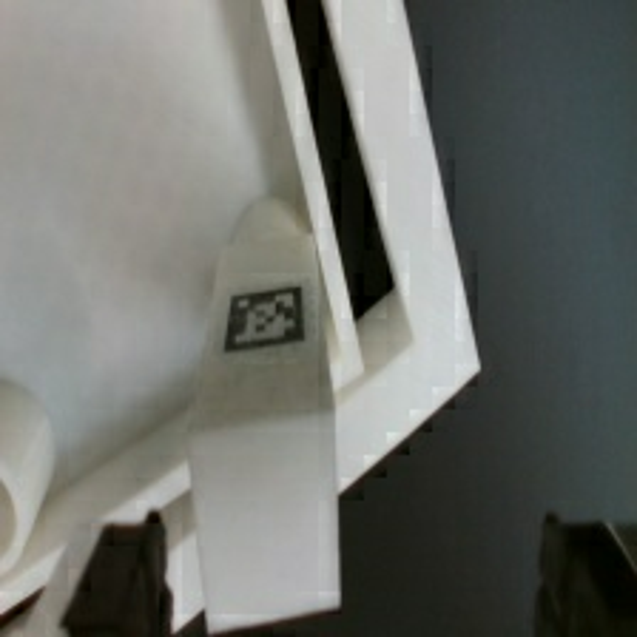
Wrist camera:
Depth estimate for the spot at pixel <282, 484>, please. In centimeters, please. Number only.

9.1

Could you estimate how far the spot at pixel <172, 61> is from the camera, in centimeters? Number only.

15.4

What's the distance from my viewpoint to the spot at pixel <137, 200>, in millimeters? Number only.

163

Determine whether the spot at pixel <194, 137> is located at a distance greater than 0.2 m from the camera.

No.

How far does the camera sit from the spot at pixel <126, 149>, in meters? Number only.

0.158

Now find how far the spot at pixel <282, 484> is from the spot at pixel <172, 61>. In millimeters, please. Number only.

102

